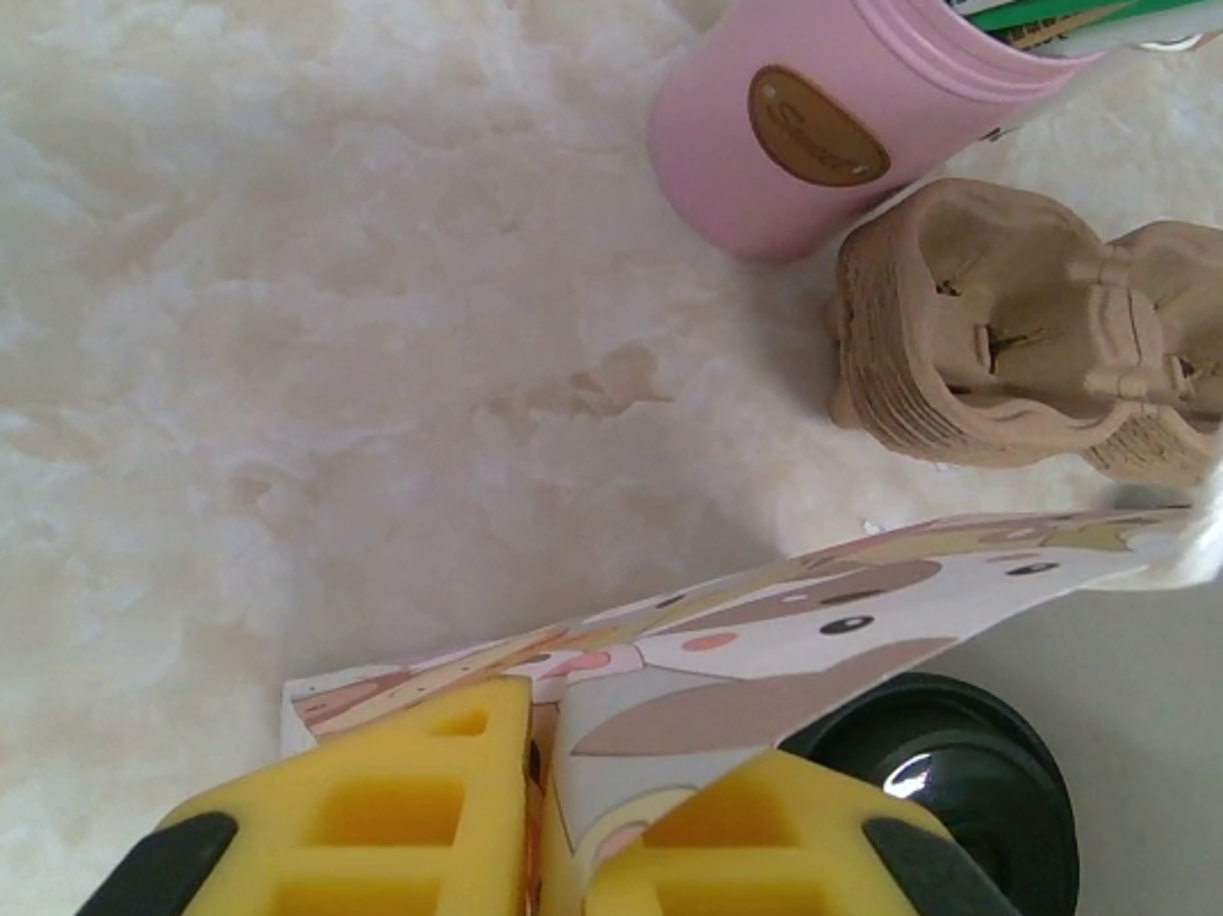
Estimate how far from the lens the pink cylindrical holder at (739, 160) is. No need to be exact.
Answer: 14in
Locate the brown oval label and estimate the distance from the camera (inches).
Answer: (818, 126), 12in
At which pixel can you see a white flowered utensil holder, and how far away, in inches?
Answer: No white flowered utensil holder in this image
